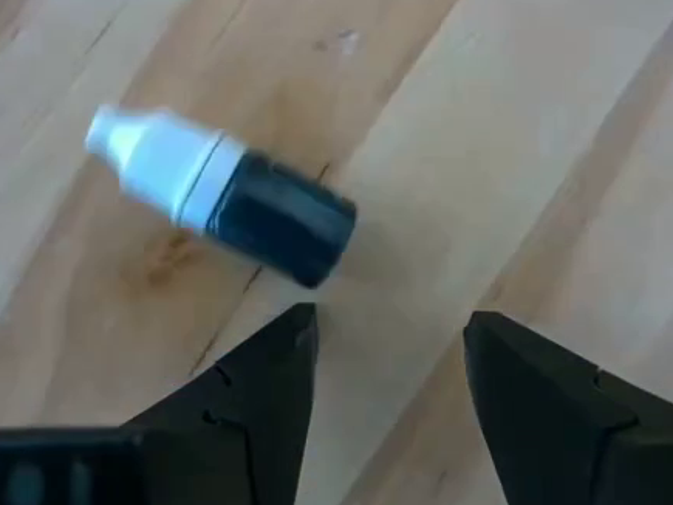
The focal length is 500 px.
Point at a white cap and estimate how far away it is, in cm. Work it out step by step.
Location: (172, 157)
Endpoints: (136, 197), (178, 116)
Apparent span = sqrt((178 - 136)**2 + (197 - 116)**2) = 91 px
Actual span ~ 1.6 cm
Distance = focal length * actual span / apparent span = 500 * 1.6 / 91 = 8.8 cm
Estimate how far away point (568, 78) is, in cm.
10.3
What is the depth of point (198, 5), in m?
0.089
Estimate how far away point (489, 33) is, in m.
0.099
